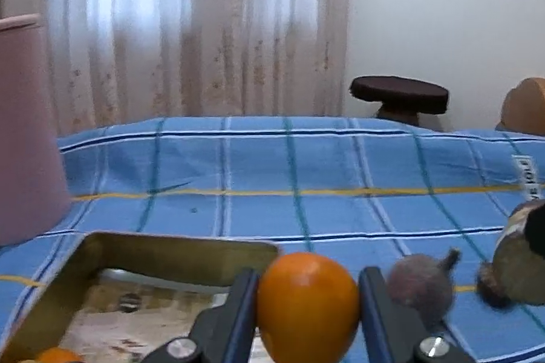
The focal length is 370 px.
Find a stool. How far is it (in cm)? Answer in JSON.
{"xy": [404, 97], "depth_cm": 198.7}
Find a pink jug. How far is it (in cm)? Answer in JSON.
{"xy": [4, 176], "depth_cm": 26.0}
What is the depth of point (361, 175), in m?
0.411
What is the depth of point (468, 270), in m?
0.290
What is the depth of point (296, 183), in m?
0.404
